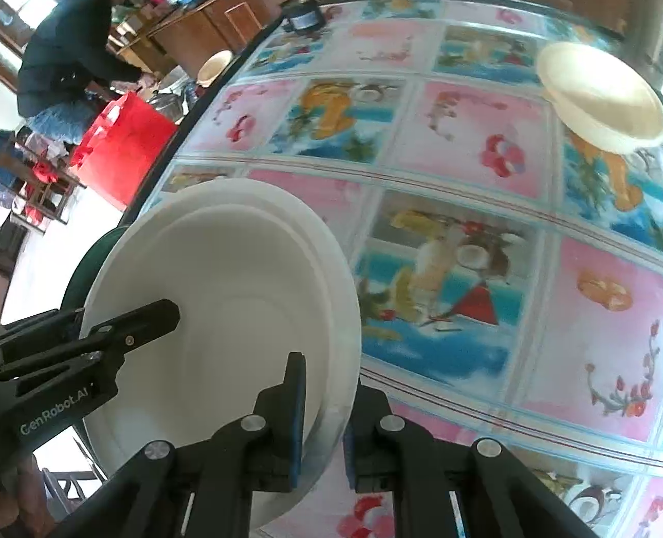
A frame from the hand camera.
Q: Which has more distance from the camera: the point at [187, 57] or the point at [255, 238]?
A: the point at [187, 57]
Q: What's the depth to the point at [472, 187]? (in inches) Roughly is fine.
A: 9in
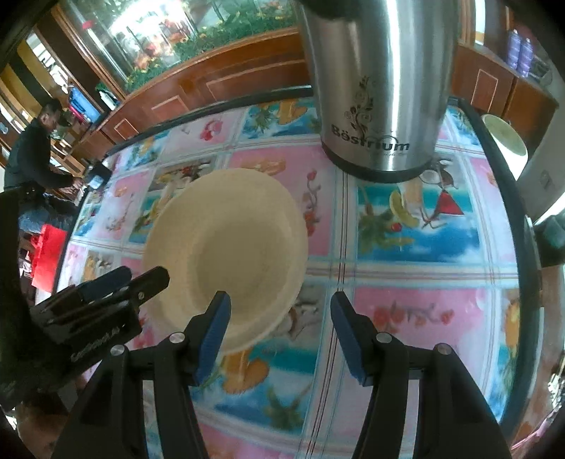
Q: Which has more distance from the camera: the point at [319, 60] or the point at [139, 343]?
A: the point at [139, 343]
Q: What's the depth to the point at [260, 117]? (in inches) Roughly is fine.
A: 10in
